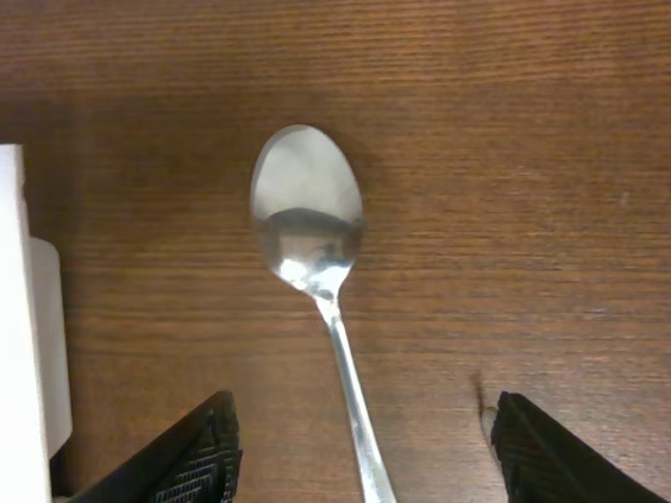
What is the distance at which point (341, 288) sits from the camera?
0.578 feet

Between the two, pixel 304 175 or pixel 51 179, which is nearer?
pixel 304 175

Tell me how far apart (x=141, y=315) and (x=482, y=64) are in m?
0.165

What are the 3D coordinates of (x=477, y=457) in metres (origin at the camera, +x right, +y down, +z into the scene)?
(0.055, 0.079, 0.170)

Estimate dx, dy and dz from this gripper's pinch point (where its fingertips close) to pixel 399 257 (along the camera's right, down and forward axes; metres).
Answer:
(0.019, -0.032, 0.079)

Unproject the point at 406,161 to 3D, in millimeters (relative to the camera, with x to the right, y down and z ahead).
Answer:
(27, -35, 173)

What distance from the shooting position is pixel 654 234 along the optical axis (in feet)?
0.533

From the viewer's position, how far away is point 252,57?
180mm

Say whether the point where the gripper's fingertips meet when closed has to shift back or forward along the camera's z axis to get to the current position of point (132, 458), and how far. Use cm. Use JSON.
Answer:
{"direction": "back", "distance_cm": 2.8}

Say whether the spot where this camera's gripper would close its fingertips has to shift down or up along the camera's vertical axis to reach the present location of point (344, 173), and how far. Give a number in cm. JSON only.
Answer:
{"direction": "up", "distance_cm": 6.3}

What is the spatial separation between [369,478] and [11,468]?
0.117m

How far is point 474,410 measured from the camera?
0.559 feet

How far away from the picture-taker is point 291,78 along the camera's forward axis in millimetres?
178

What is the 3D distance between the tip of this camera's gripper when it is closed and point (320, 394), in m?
0.086

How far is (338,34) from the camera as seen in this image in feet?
0.577

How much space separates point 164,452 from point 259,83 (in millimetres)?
147

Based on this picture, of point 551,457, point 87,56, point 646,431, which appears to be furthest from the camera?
point 87,56

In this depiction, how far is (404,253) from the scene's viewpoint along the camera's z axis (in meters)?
0.173

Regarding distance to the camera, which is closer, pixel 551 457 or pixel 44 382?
pixel 551 457

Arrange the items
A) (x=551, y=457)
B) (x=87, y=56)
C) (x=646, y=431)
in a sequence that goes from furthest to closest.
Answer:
1. (x=87, y=56)
2. (x=646, y=431)
3. (x=551, y=457)

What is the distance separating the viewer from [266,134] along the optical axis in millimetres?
179

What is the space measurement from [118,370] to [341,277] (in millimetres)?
99

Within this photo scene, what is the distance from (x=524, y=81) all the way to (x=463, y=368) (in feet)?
0.367

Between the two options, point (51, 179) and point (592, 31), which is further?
point (51, 179)

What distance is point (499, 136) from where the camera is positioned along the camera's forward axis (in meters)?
0.169

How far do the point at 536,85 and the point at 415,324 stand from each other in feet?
0.335

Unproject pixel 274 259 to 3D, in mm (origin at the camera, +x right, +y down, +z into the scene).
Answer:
(-22, 3, 171)
